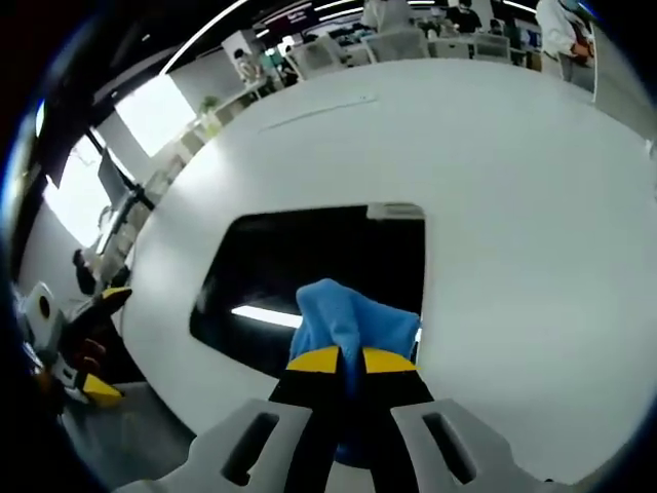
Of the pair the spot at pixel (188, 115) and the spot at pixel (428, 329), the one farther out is the spot at pixel (188, 115).
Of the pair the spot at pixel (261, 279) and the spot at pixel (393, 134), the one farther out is the spot at pixel (393, 134).
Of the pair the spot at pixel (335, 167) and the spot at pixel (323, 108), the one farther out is the spot at pixel (323, 108).
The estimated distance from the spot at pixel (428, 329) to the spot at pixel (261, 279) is 5.7 in.
